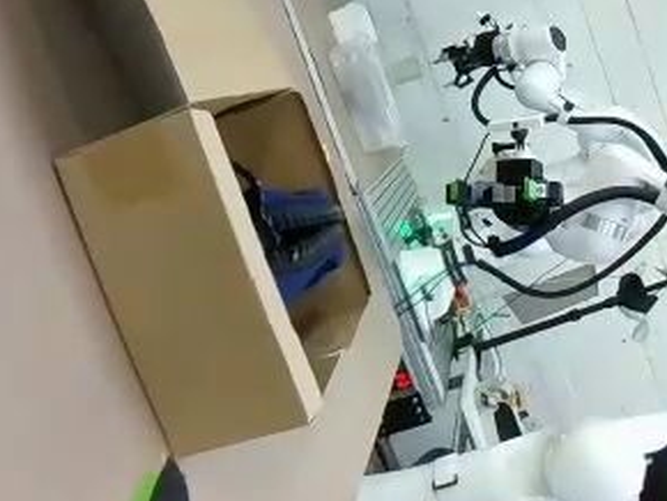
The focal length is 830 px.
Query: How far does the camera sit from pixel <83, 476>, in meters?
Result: Pixel <83, 476> sits about 0.377 meters away.
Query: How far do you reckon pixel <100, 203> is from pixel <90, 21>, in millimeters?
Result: Looks like 163 millimeters.
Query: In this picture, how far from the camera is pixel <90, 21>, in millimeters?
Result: Its depth is about 529 millimeters.
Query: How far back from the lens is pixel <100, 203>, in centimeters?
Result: 43.5 centimeters, roughly.
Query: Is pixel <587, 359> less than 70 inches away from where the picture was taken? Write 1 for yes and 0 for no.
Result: 0
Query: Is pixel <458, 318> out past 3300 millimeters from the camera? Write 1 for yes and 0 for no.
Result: 0
